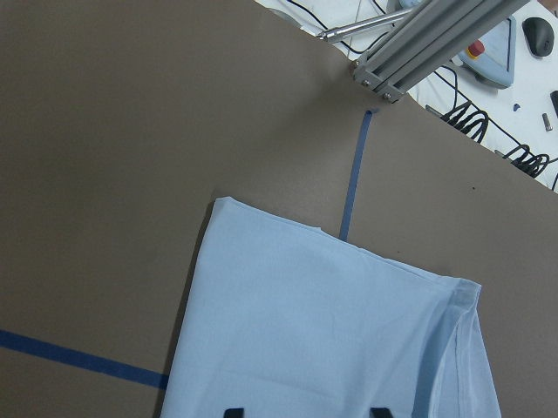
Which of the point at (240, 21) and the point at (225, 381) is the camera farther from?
the point at (240, 21)
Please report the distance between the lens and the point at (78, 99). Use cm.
approximately 33.9 cm
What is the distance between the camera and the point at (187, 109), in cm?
approximately 38.3 cm
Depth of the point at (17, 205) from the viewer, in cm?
approximately 29.7 cm
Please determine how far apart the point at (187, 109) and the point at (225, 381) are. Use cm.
approximately 24.5 cm
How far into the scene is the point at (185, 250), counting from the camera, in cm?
approximately 34.4 cm
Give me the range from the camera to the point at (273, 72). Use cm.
approximately 44.2 cm
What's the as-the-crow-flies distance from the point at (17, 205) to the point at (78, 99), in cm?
approximately 10.1 cm
